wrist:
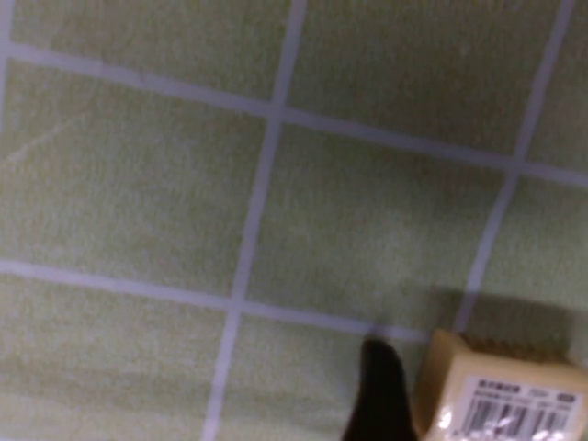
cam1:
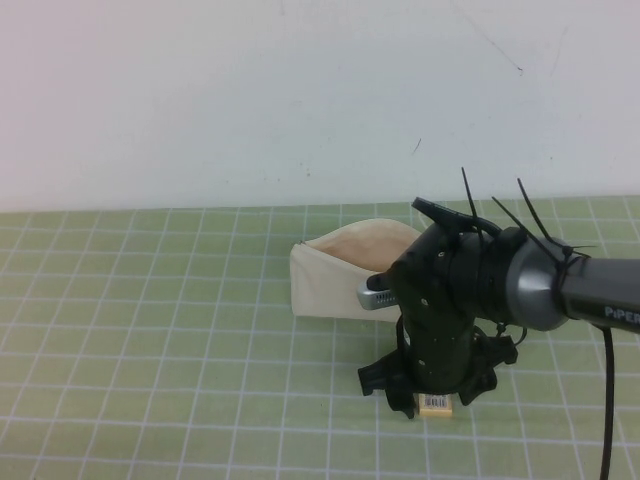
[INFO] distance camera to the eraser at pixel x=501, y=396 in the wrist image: 0.137m
